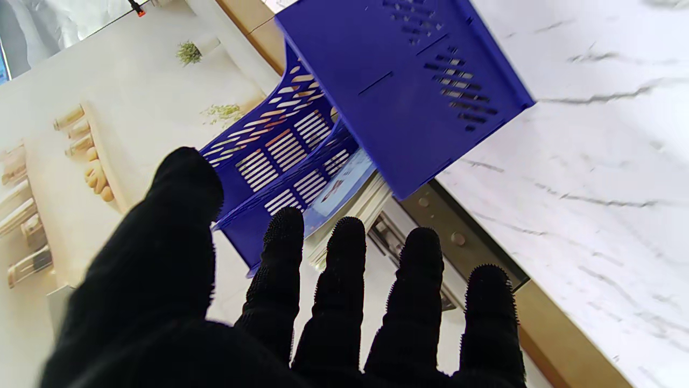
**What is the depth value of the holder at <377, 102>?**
211 millimeters

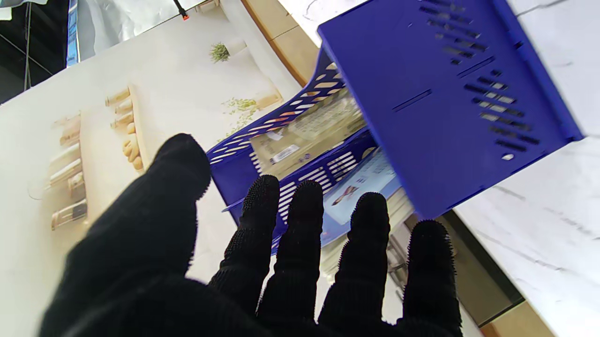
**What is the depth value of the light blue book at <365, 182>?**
244 millimeters

